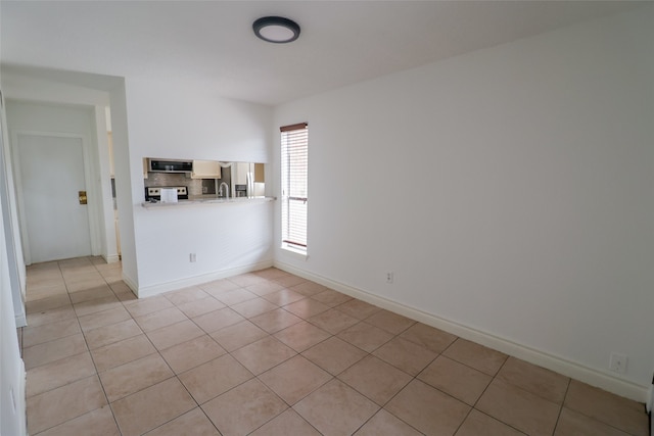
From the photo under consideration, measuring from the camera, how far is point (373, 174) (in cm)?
336

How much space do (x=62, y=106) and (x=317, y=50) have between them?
15.2 feet

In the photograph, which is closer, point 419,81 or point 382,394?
point 382,394

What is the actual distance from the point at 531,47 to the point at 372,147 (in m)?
1.56

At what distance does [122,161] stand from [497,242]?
13.4 feet

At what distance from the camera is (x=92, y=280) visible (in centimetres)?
421

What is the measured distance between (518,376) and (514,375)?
26mm

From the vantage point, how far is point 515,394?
208 cm

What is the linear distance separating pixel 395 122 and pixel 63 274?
16.5 feet

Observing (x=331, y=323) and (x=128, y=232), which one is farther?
(x=128, y=232)

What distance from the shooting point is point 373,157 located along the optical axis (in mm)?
3340

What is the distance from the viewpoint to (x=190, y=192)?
3965 mm

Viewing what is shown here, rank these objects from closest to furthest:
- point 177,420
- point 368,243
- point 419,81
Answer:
1. point 177,420
2. point 419,81
3. point 368,243

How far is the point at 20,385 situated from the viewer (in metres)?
1.95

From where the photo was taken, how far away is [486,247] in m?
2.60

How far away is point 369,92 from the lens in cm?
331

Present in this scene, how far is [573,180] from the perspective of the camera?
215cm

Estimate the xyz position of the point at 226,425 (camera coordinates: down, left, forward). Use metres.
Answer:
(1.22, 0.59, 1.81)

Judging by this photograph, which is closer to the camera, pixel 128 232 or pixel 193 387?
pixel 193 387

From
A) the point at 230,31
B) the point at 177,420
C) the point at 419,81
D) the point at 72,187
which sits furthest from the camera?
the point at 72,187

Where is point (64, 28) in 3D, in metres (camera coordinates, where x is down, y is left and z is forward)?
(-1.34, 1.85, 2.17)

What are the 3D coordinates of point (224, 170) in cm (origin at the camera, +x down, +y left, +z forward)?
(-66, 141, 422)

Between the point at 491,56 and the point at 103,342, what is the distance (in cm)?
402
